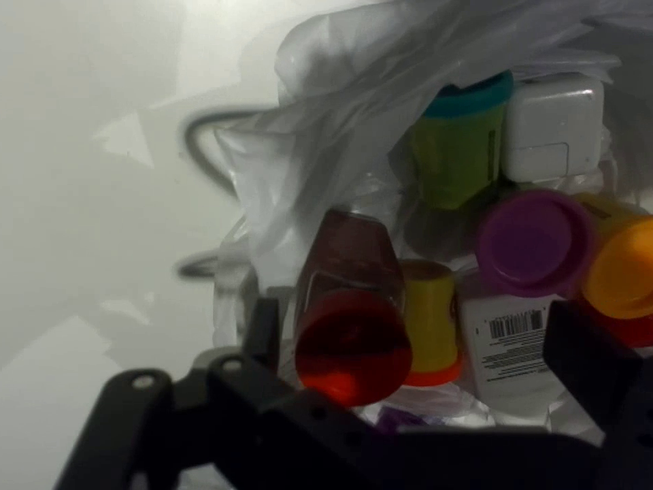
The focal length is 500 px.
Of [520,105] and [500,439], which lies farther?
[520,105]

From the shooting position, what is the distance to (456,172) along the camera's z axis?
0.225 metres

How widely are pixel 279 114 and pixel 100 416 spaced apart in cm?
11.4

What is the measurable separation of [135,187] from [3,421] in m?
0.202

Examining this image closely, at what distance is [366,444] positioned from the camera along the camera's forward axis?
8.4 centimetres

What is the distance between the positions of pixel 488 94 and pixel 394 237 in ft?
0.313

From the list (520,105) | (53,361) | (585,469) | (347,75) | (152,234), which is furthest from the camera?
(53,361)

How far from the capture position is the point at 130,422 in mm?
94

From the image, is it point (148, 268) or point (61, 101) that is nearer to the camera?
point (61, 101)

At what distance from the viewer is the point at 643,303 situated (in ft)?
0.775

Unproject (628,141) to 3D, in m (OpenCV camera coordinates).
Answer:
(0.147, -0.051, 0.246)

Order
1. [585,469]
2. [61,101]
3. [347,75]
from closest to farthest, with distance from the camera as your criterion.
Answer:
[585,469], [347,75], [61,101]

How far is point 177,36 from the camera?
0.238 meters

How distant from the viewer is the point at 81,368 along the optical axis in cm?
31.7

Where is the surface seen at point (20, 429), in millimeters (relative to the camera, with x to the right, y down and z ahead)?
(-209, 126, 338)

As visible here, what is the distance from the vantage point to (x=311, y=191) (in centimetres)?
17.1

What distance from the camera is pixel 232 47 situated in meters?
0.240

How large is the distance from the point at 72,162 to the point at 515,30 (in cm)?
22.1

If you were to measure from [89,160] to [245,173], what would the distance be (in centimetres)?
14.2

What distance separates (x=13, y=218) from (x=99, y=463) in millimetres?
240

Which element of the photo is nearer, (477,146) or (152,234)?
(477,146)

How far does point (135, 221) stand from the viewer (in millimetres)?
276

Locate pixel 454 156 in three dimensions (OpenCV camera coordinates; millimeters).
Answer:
(56, -39, 220)
